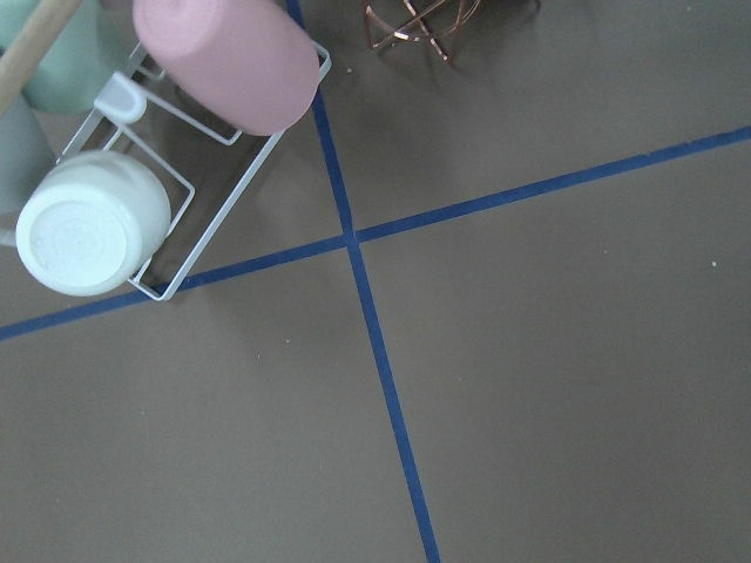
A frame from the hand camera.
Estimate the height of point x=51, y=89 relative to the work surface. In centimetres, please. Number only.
10
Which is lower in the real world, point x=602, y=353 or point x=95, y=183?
point x=602, y=353
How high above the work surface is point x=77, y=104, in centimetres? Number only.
9
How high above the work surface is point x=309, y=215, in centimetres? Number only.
0
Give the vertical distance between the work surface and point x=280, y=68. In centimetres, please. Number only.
11
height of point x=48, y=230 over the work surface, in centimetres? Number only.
16
